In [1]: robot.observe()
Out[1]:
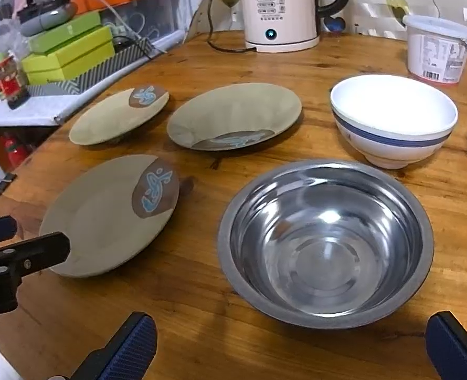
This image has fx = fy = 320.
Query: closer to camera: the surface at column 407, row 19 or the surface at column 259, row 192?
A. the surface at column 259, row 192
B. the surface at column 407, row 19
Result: A
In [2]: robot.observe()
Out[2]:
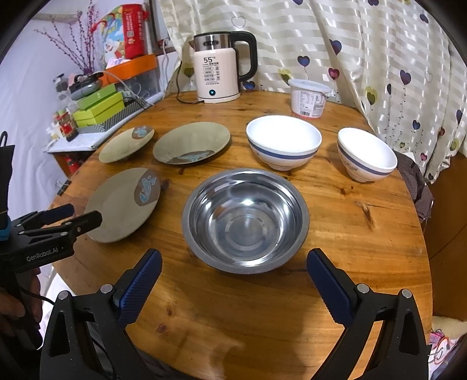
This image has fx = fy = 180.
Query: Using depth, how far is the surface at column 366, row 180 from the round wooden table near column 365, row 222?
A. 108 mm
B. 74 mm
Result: B
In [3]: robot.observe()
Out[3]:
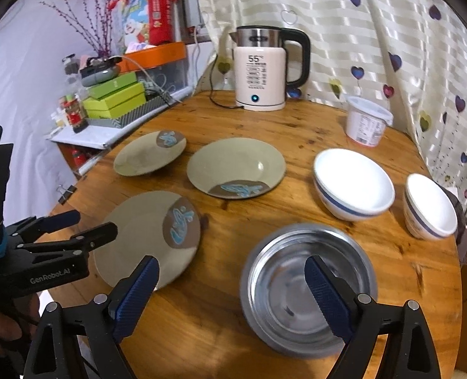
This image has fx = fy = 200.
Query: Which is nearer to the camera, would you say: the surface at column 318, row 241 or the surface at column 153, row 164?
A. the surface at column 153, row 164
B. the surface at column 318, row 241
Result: B
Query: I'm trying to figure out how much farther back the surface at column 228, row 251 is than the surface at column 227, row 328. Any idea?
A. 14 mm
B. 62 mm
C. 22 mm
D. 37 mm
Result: B
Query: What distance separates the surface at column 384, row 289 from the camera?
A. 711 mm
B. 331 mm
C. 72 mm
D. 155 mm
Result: D
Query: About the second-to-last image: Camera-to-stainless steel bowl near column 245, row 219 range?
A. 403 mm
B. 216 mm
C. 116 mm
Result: B
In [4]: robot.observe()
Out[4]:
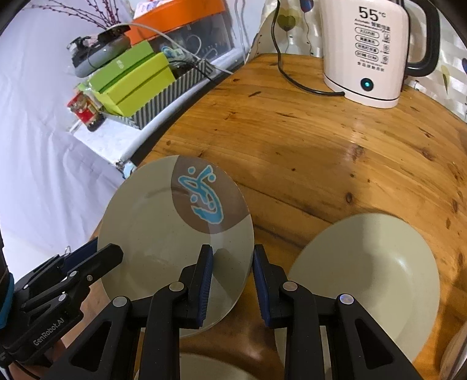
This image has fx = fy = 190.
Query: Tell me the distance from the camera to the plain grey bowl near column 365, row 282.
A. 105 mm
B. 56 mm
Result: A
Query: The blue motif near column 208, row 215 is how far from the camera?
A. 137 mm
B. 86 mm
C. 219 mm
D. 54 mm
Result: A
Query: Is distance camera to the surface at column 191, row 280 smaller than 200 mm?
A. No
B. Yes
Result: B
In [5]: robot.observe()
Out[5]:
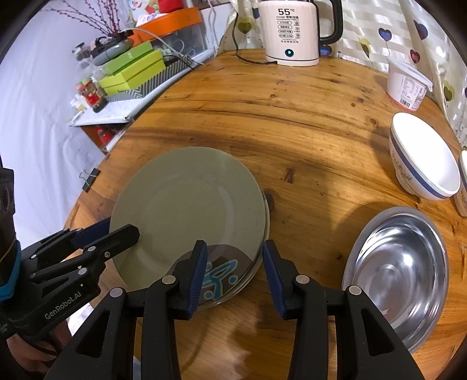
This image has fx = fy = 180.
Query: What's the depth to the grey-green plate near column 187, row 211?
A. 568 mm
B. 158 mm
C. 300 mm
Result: B
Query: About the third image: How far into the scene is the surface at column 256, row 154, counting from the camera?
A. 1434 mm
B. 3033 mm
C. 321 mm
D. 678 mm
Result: C
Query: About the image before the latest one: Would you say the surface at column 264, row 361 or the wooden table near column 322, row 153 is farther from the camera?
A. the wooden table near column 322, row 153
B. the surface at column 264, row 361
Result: A
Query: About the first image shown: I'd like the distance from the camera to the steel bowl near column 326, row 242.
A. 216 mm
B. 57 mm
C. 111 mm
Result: A
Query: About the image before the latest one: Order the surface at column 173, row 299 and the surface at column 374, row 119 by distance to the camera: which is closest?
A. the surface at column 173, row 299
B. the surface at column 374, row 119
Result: A
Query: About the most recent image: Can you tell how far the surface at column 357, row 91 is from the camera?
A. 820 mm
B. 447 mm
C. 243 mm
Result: C
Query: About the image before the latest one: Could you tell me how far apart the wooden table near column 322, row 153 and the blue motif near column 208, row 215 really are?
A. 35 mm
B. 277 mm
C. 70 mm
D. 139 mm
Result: D
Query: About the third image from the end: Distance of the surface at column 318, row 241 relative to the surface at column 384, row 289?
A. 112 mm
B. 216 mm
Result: A
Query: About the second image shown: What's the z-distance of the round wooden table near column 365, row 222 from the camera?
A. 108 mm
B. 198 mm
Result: B
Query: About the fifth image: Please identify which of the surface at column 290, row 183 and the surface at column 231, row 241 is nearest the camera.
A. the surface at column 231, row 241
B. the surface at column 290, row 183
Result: A
